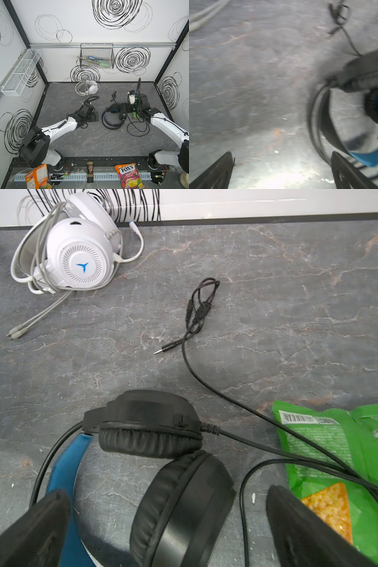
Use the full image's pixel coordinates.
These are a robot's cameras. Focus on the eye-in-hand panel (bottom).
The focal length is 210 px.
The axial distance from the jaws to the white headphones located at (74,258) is 300 mm.
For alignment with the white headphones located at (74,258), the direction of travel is left.
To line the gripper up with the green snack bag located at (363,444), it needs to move 172 mm to the right.
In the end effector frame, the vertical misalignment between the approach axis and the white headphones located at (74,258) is 94 mm up.
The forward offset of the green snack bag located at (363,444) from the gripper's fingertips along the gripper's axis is 75 mm.
